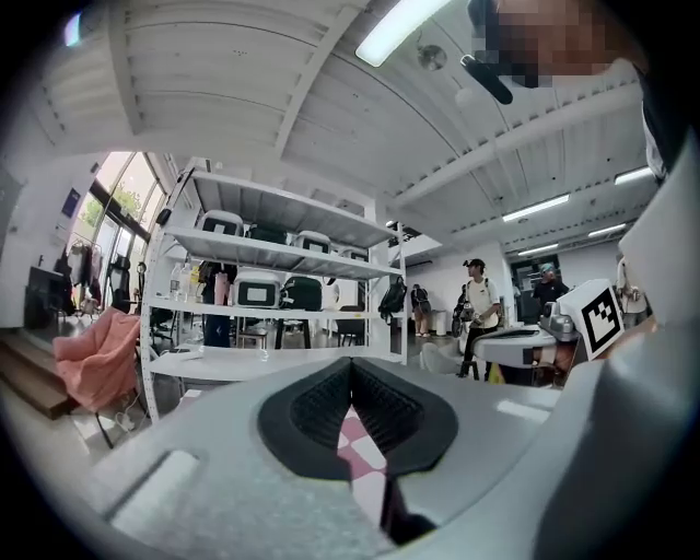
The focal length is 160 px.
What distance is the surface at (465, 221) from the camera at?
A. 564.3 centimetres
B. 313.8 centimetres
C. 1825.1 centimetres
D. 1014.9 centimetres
B. 313.8 centimetres
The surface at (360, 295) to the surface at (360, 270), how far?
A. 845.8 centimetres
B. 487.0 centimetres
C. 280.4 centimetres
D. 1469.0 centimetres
C. 280.4 centimetres
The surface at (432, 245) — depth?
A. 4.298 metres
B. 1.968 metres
A. 4.298 metres
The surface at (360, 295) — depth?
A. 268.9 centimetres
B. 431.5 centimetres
B. 431.5 centimetres
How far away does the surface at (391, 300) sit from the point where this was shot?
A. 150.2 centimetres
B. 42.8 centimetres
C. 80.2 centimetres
A. 150.2 centimetres
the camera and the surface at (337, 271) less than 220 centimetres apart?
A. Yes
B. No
A. Yes
